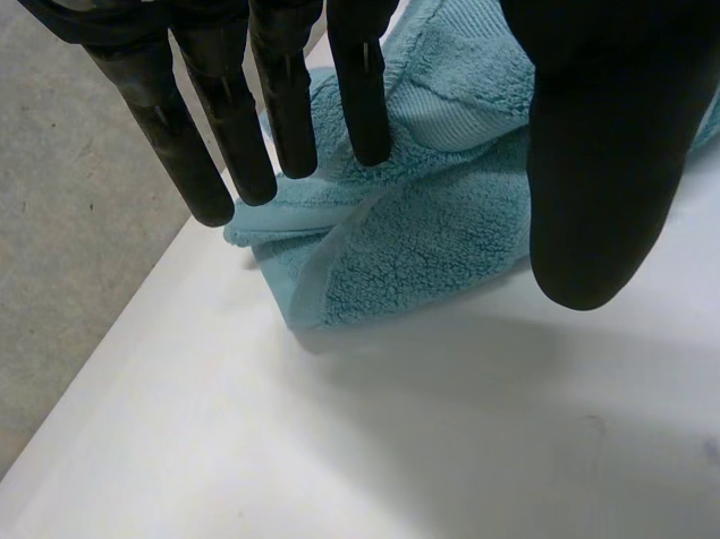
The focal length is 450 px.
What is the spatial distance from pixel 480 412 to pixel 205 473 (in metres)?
0.161

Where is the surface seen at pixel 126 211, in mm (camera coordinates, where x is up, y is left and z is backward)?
(74, 294, -557)

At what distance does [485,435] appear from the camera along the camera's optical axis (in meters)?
0.179

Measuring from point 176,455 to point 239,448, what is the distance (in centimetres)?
6.4

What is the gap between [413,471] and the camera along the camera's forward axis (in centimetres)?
18.4

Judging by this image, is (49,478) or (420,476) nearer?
(420,476)

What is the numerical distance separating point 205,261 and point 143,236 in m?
0.164

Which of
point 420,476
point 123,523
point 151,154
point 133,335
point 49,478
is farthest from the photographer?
point 151,154

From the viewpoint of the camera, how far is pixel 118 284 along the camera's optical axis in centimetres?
55.7

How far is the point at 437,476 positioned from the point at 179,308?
0.330 m

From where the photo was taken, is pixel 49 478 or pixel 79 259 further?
pixel 79 259

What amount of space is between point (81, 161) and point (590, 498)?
23.29 inches

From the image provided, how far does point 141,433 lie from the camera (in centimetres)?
32.9

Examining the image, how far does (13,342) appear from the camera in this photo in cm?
49.7

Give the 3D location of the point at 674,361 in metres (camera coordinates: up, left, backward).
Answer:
(-0.034, -0.117, -0.164)

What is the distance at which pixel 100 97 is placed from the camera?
532 millimetres

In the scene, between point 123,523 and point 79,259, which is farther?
point 79,259

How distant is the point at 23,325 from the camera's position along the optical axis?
502 mm

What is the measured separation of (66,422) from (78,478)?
126 millimetres

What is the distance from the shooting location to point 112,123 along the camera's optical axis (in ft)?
1.778

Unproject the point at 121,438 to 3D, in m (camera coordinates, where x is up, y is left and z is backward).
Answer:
(-0.133, 0.187, -0.345)

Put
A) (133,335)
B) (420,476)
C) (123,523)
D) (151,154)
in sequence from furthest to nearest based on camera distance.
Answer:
(151,154) > (133,335) > (123,523) > (420,476)

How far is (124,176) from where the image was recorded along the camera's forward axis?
55.3 cm
